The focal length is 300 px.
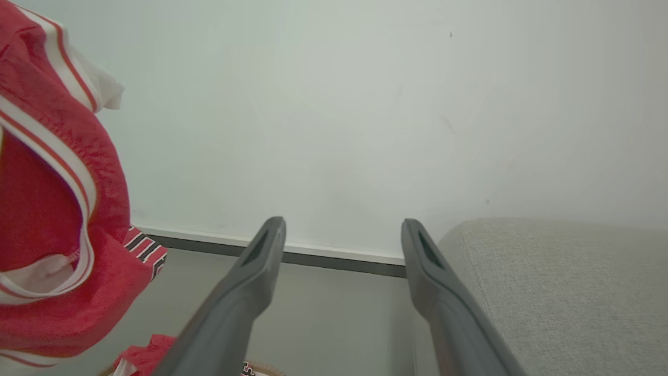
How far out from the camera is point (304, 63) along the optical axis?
631mm

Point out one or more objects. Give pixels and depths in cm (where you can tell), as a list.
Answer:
- hanging garment [27,196]
- sofa [596,299]: 26.7 cm

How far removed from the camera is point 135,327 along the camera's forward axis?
25.61 inches

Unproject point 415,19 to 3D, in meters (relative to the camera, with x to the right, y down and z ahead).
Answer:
(0.153, -0.317, 0.563)

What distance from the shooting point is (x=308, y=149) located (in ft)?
2.320

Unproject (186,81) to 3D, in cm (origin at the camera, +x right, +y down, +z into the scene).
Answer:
(-33.7, -24.2, 69.2)

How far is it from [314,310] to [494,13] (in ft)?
2.387

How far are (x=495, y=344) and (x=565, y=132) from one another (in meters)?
0.709

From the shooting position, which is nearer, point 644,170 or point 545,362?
point 545,362

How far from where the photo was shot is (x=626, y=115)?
552mm

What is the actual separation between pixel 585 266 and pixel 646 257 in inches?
3.26

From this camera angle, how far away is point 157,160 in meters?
0.794

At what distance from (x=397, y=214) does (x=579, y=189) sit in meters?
0.416

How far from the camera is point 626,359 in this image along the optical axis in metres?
0.208

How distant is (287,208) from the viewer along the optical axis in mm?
785

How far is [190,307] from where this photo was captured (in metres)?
0.701

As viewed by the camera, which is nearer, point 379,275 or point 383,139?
point 383,139
